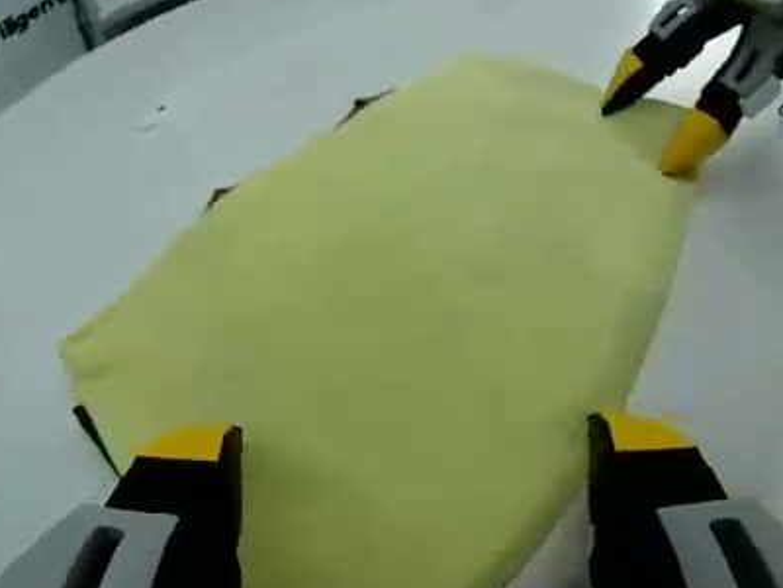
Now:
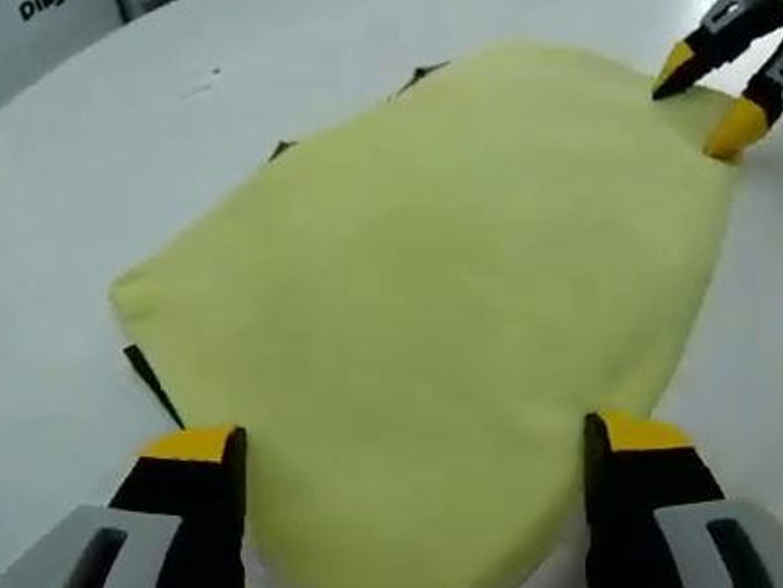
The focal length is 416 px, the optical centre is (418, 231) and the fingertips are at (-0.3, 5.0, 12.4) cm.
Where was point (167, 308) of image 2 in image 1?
[119, 362]
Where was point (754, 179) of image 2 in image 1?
[713, 190]
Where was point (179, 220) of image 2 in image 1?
[127, 271]
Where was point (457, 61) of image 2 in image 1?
[404, 86]
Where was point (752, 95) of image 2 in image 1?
[706, 106]
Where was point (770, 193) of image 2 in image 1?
[730, 203]
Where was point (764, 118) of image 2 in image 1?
[719, 130]
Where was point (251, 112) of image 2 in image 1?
[206, 146]
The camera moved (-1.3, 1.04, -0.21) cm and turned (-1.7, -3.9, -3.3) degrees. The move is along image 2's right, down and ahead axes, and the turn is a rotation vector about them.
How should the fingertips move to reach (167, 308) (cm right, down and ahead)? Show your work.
Match in image 1: (119, 362)
Lens distortion: too large to triangulate
Depth by eye ≈ 15.3 cm
Right of the camera ≈ -10.8 cm
Down from the camera ≈ 3.3 cm
From the fingertips = (right, down, depth) − fingertips = (-10.8, 3.3, 15.3) − (-0.3, 5.0, 12.4) = (-10.5, -1.7, 2.9) cm
Between the fingers? no
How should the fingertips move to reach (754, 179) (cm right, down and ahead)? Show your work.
Match in image 1: (713, 190)
Lens distortion: too large to triangulate
Depth by eye ≈ 19.9 cm
Right of the camera ≈ 21.3 cm
Down from the camera ≈ -3.3 cm
From the fingertips = (right, down, depth) − fingertips = (21.3, -3.3, 19.9) − (-0.3, 5.0, 12.4) = (21.6, -8.3, 7.5) cm
Between the fingers? no
